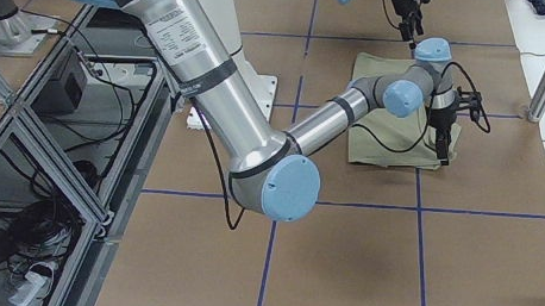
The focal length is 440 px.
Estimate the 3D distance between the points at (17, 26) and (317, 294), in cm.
161.1
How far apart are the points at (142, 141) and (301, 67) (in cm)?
132.7
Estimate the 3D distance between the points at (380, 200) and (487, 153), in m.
0.39
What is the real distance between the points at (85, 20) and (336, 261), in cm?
160.9
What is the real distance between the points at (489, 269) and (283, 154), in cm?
67.0
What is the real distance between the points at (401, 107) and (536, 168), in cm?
59.7
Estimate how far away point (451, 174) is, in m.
1.31
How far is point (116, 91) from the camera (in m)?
2.52
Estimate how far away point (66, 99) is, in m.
2.45
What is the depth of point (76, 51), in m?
1.83
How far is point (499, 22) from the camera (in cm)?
177.4
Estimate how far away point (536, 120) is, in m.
1.41
